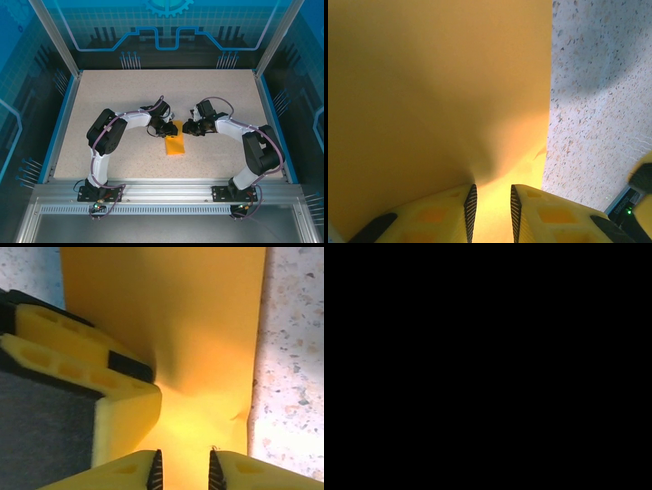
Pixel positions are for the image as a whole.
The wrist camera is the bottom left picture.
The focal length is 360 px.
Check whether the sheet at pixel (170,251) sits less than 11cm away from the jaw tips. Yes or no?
yes
